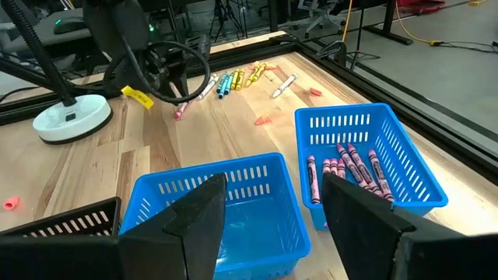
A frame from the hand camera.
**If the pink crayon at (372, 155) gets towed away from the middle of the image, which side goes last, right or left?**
Left.

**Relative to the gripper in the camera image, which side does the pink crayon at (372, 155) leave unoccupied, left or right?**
Left.

